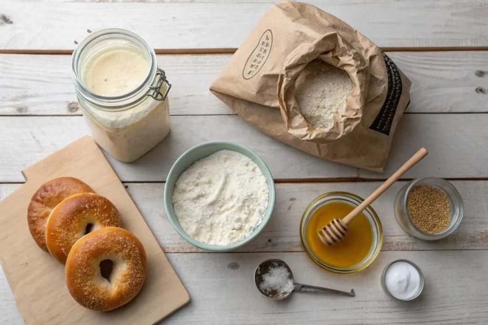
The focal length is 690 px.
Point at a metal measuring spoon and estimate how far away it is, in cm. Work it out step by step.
Pixel: (296, 286)
Edge pixels: (254, 274), (354, 296)
Span in pixels = sqrt((354 - 254)^2 + (296 - 274)^2) = 102 px
Actual span ≈ 13.4 cm
Depth = focal length * actual span / span in pixels = 690 * 13.4 / 102 = 90.6 cm
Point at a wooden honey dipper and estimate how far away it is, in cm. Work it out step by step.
Pixel: (341, 225)
Edge pixels: (322, 242), (426, 149)
Span in pixels = sqrt((426 - 322)^2 + (242 - 149)^2) = 140 px
Actual span ≈ 17.8 cm
Depth = focal length * actual span / span in pixels = 690 * 17.8 / 140 = 87.7 cm
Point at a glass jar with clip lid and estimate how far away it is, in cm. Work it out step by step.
Pixel: (121, 92)
Edge pixels: (101, 28), (141, 155)
Span in pixels = sqrt((141 - 101)^2 + (155 - 28)^2) = 133 px
Actual span ≈ 16.1 cm
Depth = focal length * actual span / span in pixels = 690 * 16.1 / 133 = 83.5 cm
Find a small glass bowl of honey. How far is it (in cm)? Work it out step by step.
Pixel: (352, 241)
Edge pixels: (310, 203), (371, 262)
Span in pixels = sqrt((371 - 310)^2 + (262 - 203)^2) = 85 px
Actual span ≈ 11.3 cm
Depth = focal length * actual span / span in pixels = 690 * 11.3 / 85 = 91.7 cm
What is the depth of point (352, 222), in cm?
91.8
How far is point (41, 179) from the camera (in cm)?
90.4
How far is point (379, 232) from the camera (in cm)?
90.3
